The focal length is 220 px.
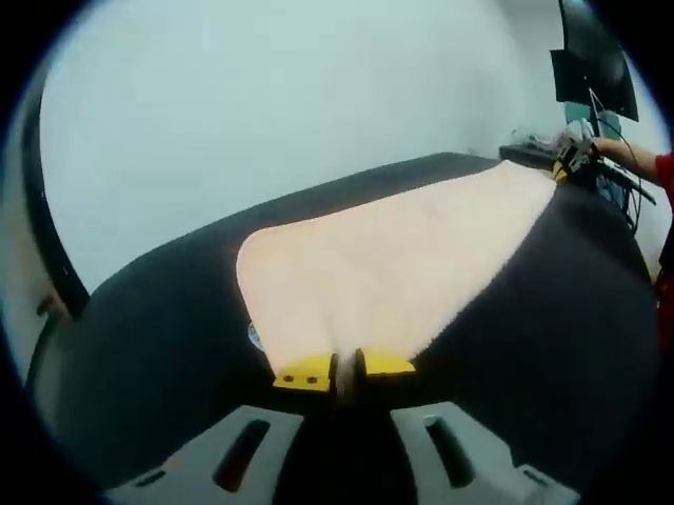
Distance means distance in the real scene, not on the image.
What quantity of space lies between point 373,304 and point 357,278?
2.9 cm

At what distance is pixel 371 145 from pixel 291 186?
0.829 ft

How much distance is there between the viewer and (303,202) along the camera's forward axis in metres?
0.381

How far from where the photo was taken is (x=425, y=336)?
0.115m

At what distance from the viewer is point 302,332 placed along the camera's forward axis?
12.8 cm

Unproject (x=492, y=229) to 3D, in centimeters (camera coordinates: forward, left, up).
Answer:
(19.8, -16.0, 2.5)

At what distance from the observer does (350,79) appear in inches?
17.08

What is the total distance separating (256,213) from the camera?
0.382 m

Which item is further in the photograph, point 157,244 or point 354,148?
point 354,148

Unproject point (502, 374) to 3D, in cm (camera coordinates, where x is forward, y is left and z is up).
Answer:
(8.2, -8.5, -6.4)

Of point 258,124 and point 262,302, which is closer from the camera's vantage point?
point 262,302

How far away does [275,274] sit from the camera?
178mm

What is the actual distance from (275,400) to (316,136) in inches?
20.02

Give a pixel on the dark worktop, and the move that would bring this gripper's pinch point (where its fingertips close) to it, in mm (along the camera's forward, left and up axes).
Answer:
[158, 316], offset (39, 186, -14)

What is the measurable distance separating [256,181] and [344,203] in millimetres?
217

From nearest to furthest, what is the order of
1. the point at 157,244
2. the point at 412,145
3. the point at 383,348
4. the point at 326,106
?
the point at 383,348 → the point at 157,244 → the point at 326,106 → the point at 412,145

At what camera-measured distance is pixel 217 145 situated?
1.135 ft

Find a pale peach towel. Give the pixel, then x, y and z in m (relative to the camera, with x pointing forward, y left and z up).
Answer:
(390, 263), at (0.173, -0.038, -0.008)

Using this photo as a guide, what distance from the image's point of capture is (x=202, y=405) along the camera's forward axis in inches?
3.49
